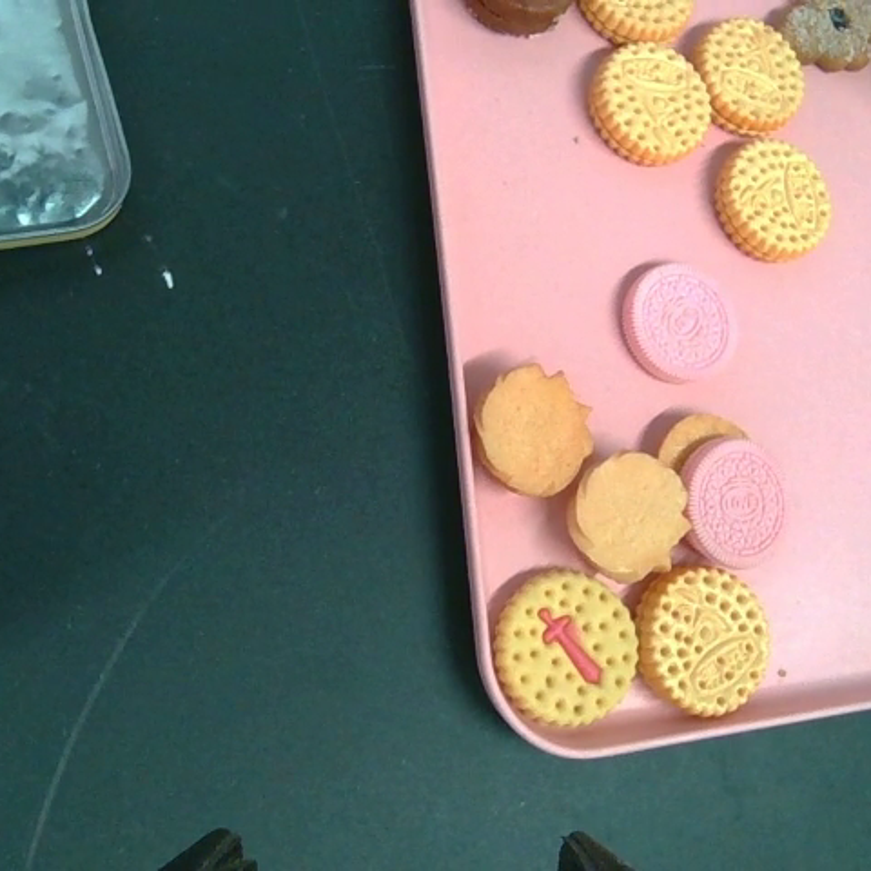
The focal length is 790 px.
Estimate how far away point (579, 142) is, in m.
0.289
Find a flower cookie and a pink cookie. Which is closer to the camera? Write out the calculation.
Flower cookie: at (563, 636), depth: about 24.6 cm
Pink cookie: at (675, 316), depth: about 28.1 cm
Depths: 24.6 < 28.1
Closer to the camera: flower cookie
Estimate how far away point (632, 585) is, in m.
0.263
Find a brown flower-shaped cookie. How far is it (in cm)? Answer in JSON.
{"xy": [841, 46], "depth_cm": 32.2}
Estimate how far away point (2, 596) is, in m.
0.216
